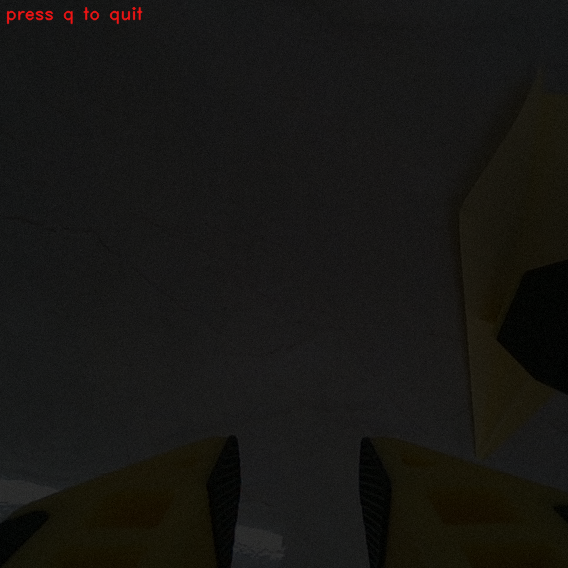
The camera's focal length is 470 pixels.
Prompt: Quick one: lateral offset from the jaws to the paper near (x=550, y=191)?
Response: 145 mm to the right

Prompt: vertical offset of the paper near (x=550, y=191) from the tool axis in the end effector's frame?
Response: 6 mm up

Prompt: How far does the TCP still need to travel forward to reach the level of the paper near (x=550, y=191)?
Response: around 191 mm

